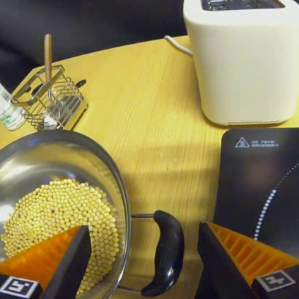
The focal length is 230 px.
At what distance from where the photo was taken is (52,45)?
0.607 meters

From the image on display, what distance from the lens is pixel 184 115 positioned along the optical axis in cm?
33.0

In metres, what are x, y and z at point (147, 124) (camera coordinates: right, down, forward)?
(-0.003, -0.042, 0.343)

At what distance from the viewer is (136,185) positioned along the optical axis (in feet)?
0.925

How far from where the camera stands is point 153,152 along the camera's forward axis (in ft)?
1.006

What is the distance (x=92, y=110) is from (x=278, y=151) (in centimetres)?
31.9

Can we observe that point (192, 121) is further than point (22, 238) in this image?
Yes

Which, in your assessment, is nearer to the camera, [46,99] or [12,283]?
[12,283]

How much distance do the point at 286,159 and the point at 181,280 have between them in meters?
0.167

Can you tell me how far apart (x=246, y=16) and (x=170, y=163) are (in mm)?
210

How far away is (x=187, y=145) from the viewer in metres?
0.296

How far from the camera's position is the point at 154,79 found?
40.9 cm

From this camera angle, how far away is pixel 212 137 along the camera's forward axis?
0.956 ft

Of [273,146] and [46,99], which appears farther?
[46,99]

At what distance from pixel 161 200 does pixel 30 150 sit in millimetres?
182

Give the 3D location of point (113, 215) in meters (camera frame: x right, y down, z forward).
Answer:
(-0.037, 0.080, 0.230)

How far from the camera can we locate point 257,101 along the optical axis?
0.789ft

